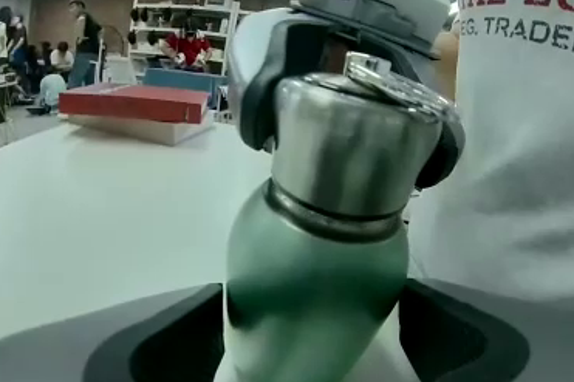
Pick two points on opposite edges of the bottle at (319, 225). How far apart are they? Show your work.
Actual size ≈ 5.0 cm
Opposite edges: (247, 202), (407, 254)
Apparent size = sqrt((407 - 247)^2 + (254 - 202)^2) = 168 px
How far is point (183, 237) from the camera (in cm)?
17.8
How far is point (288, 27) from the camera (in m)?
0.10
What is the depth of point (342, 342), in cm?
6.5
